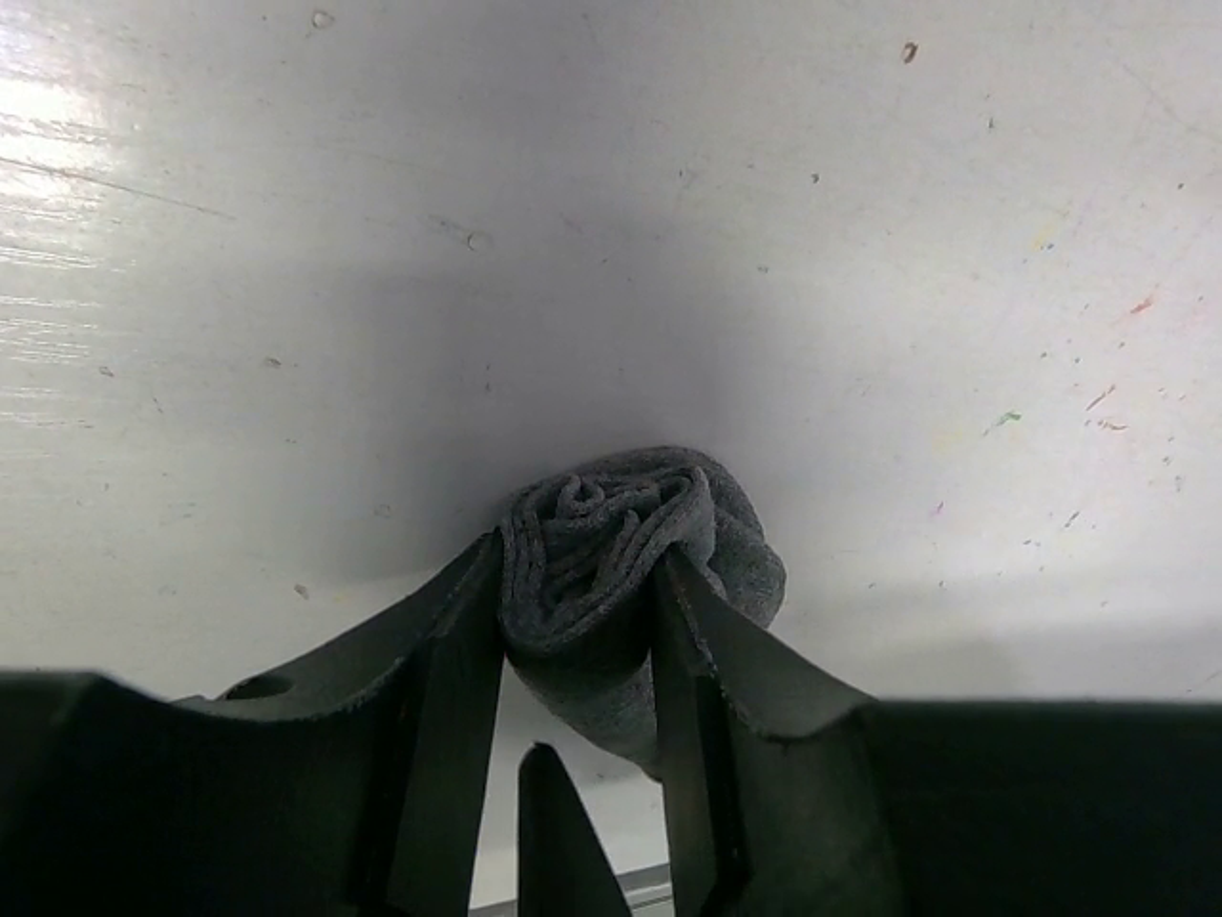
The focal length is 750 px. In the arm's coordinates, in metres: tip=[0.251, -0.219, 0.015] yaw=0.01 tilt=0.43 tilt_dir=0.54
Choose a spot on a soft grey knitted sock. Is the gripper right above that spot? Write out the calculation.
Soft grey knitted sock: at (587, 530)
Where the gripper would land: (578, 552)
Error right in the picture ≈ 0.001 m
Error up in the picture ≈ 0.008 m
Picture right, in the arm's axes = (cos(yaw), sin(yaw)) = (cos(0.01), sin(0.01)) = (1.000, 0.010)
Picture up, in the arm's axes = (-sin(yaw), cos(yaw)) = (-0.010, 1.000)
Move = error right · picture right + error up · picture up = 0.001 · (1.000, 0.010) + 0.008 · (-0.010, 1.000) = (0.001, 0.008) m
Goal = tip + move = (0.251, -0.219) + (0.001, 0.008) = (0.252, -0.211) m
Length of the move = √(0.001² + 0.008²) = 0.008 m
Lined up (within 0.02 m)? 0.008 < 0.02, so yes
